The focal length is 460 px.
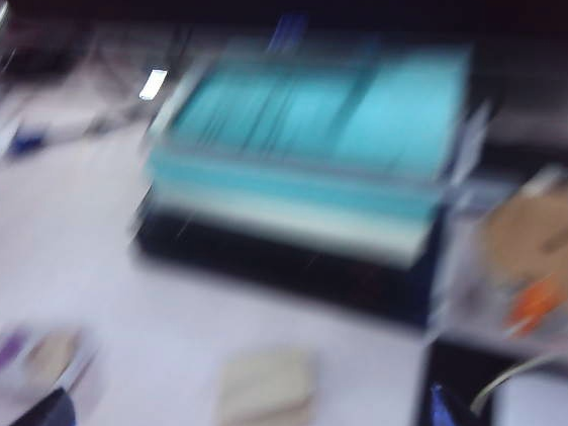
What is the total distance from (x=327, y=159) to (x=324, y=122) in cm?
4.6

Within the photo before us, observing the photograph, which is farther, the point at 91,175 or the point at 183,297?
the point at 91,175

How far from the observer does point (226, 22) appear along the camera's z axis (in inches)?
14.15

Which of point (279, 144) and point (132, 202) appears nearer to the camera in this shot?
point (279, 144)

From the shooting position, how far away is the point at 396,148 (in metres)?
0.377

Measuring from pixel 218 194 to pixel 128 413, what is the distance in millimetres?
191

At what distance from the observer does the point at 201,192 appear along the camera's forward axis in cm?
41.2

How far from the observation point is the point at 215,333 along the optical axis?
406 mm

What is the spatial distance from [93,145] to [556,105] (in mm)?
550

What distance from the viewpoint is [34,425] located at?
0.271ft

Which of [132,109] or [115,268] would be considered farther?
[132,109]

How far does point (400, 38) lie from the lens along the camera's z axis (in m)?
0.327

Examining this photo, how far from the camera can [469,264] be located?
41.4 centimetres

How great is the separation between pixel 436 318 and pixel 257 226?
0.168m

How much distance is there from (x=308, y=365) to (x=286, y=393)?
0.028 meters

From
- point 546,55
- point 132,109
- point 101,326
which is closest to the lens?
point 546,55

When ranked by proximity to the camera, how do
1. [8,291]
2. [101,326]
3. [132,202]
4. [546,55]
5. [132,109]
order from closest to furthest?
1. [546,55]
2. [101,326]
3. [8,291]
4. [132,202]
5. [132,109]

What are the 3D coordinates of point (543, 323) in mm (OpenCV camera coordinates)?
(180, 76, 314)

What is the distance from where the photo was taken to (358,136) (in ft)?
1.290

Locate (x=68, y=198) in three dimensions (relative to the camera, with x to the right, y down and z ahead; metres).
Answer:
(-0.250, -0.016, 0.543)

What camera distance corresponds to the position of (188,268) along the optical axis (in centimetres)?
44.0

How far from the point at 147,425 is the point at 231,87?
1.027ft

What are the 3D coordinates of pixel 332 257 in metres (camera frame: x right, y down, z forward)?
(0.040, 0.037, 0.381)
